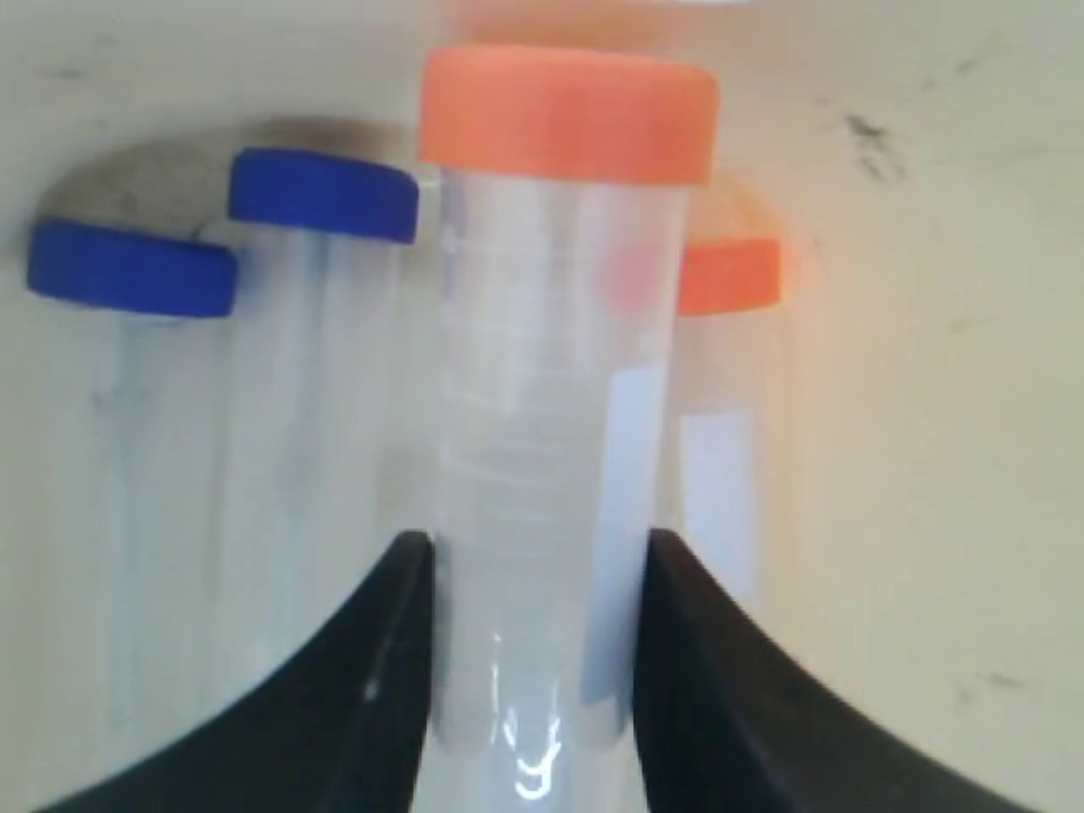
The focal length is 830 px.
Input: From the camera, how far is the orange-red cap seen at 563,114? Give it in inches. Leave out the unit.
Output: 3.3
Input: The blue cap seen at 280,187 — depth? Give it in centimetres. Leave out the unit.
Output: 14.1
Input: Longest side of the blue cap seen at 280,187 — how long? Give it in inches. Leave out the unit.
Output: 1.3
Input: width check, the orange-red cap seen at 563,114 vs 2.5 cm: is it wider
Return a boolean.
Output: False
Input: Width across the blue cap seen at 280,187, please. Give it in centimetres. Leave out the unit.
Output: 1.3
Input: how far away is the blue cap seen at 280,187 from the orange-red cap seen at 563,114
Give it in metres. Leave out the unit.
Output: 0.074
